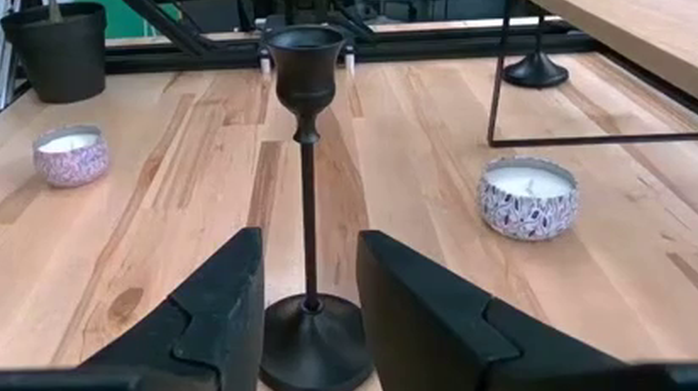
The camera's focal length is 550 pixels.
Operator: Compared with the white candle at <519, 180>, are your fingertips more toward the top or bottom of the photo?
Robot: The fingertips are nearer the bottom of the photo than the white candle at <519, 180>.
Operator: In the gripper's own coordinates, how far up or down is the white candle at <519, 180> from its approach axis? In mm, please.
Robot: The up/down move of the end effector in its own frame that lines it up with the white candle at <519, 180> is 92 millimeters down.
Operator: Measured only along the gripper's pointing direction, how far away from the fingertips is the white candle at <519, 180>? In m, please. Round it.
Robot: 0.25 meters ahead.
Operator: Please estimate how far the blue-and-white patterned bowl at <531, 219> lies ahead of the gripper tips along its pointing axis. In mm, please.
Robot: Roughly 216 millimeters.
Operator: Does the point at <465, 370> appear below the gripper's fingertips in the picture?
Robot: Yes.
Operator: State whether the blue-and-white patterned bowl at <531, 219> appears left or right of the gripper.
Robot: Right, I think.
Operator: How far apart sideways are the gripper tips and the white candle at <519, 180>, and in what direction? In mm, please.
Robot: I'd say 159 millimeters to the right.
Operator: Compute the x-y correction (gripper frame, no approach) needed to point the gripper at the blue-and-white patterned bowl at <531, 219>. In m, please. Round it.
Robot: It's 0.15 meters to the right and 0.10 meters down in the gripper's frame.
